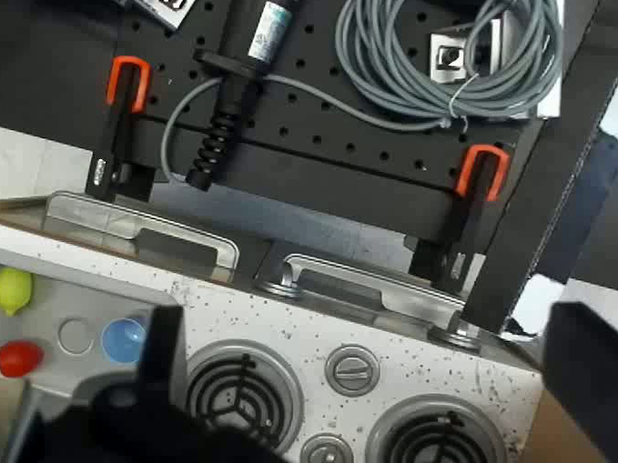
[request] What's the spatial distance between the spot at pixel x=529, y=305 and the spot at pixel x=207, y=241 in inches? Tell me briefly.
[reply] They're about 14 inches apart.
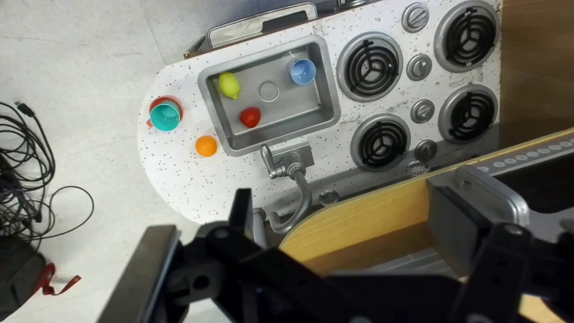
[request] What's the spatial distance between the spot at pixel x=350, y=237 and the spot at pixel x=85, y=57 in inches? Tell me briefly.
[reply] They're about 41 inches apart.
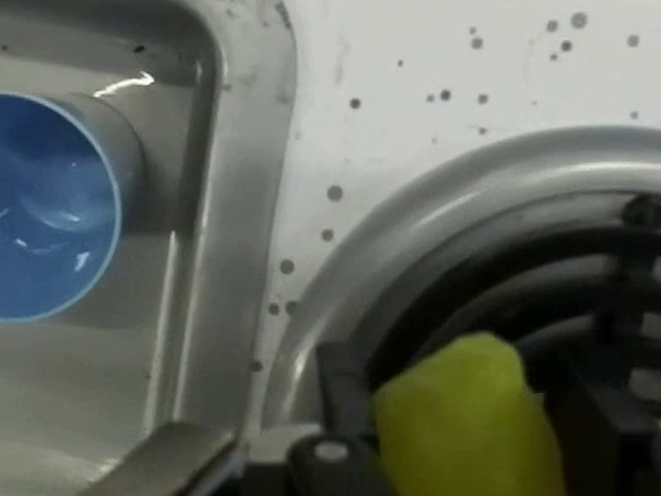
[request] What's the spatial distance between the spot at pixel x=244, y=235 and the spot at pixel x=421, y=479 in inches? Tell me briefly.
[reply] They're about 3 inches apart.
